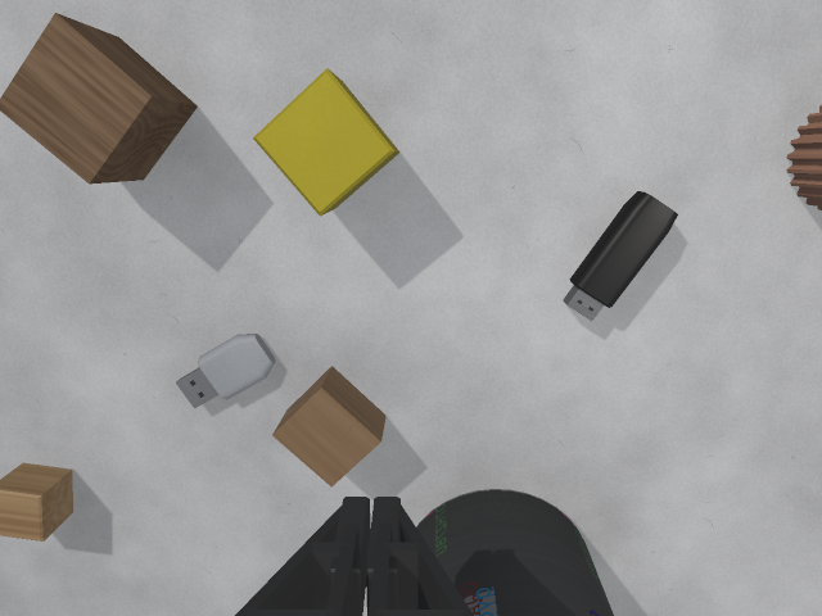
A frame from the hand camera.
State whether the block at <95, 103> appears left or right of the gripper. Left, I think.
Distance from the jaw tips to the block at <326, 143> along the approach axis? Around 5.5 centimeters to go.
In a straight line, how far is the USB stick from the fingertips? Roughly 9.5 centimeters.
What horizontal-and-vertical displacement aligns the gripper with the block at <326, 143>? It needs 1.5 centimeters left and 8.4 centimeters up.
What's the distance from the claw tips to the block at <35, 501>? roughly 14.9 centimeters
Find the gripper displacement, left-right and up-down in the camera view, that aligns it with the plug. It needs 7.6 centimeters right and 4.9 centimeters up.
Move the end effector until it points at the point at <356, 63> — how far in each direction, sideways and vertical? 0.9 centimeters left and 10.8 centimeters up in the gripper frame.
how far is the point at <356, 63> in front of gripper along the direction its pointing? Still 8.5 centimeters.
